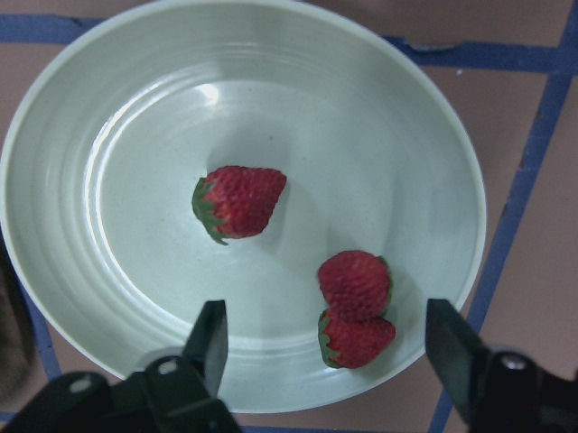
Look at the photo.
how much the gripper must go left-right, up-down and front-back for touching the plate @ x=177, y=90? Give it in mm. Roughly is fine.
Left 55mm, up 83mm, forward 12mm.
